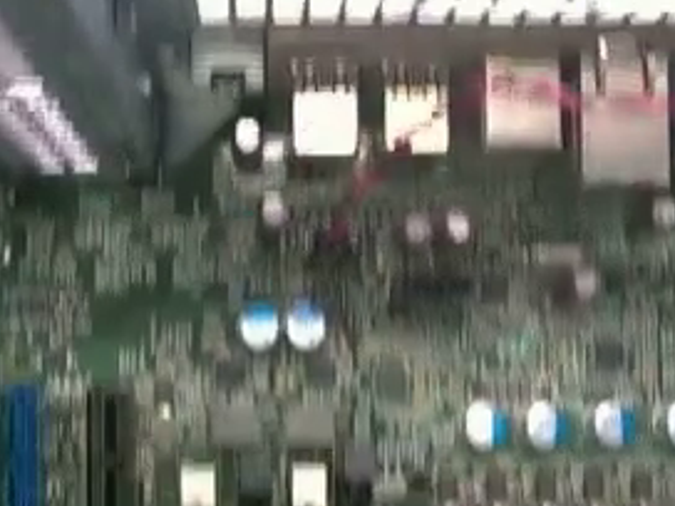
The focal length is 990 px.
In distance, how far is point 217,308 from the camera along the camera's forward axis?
0.204 m

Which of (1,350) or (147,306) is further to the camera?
(147,306)

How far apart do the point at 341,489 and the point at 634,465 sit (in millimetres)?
62

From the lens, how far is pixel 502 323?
0.684 feet

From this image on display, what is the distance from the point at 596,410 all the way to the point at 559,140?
0.059 m

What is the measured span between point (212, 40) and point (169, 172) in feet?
0.123

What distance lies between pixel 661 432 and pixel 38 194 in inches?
5.49

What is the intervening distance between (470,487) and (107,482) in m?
0.075

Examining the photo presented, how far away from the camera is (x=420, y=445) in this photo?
0.204m

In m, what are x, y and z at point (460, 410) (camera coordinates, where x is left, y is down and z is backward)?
(-0.025, 0.033, -0.205)

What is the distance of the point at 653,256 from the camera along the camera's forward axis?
21.3cm

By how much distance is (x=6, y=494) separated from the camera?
0.180m

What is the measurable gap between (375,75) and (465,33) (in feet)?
0.068

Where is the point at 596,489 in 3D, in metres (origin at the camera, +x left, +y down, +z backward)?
(-0.054, 0.049, -0.205)

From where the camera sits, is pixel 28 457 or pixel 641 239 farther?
pixel 641 239

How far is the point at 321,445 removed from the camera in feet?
0.653

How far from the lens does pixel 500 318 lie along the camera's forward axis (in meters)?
0.209

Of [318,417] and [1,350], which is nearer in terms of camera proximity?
[1,350]

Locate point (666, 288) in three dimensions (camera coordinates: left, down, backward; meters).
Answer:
(-0.069, 0.008, -0.213)

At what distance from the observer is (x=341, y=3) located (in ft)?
0.549

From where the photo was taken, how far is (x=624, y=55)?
0.612 ft
